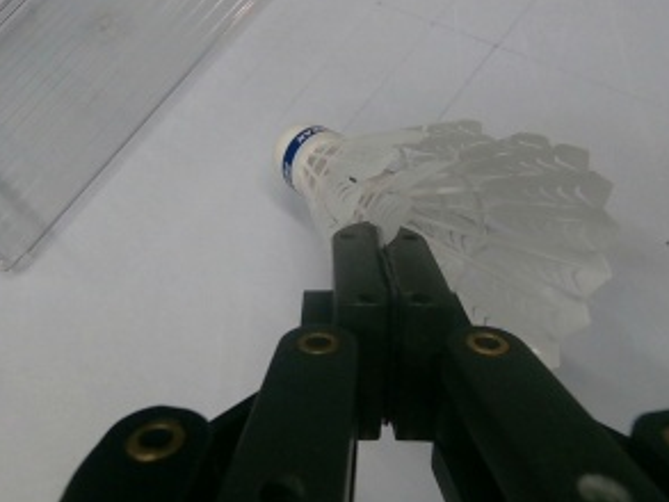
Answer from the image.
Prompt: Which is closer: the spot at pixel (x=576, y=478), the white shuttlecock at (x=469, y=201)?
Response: the spot at pixel (x=576, y=478)

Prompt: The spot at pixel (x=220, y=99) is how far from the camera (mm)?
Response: Around 229 millimetres.

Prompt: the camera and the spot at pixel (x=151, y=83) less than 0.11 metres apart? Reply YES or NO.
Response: NO

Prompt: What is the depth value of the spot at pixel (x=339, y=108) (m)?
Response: 0.208 metres from the camera.

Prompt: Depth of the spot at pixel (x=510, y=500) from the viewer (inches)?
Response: 2.0 inches or so.

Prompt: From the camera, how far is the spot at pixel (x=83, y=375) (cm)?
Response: I'd estimate 19.4 centimetres.

